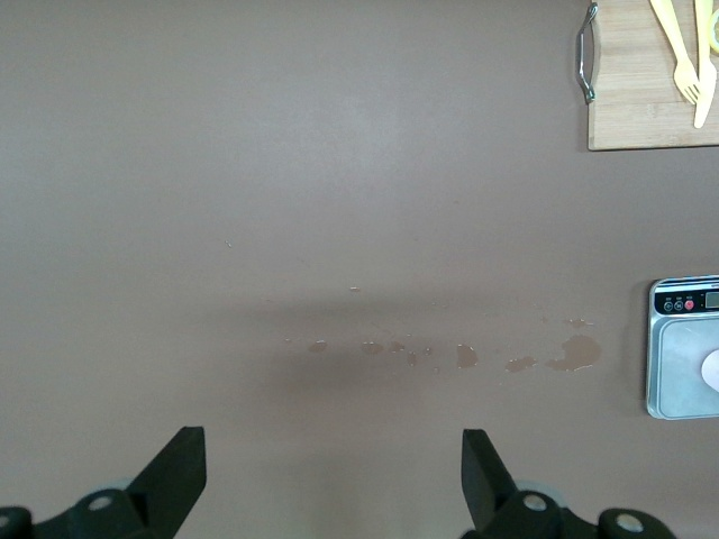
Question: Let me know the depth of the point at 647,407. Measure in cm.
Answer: 61.1

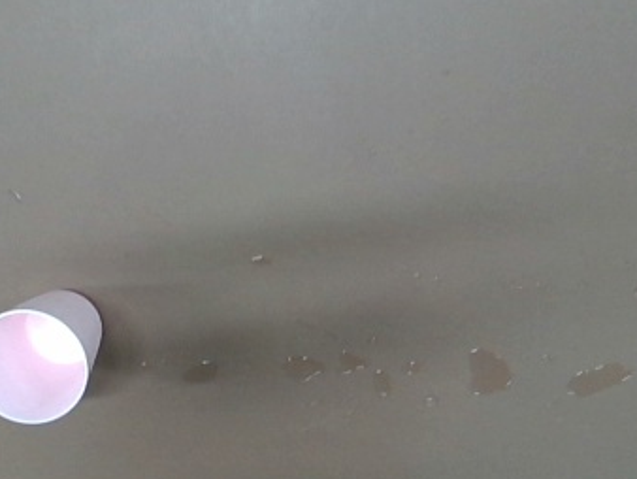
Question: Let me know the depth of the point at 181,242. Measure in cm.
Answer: 51.3

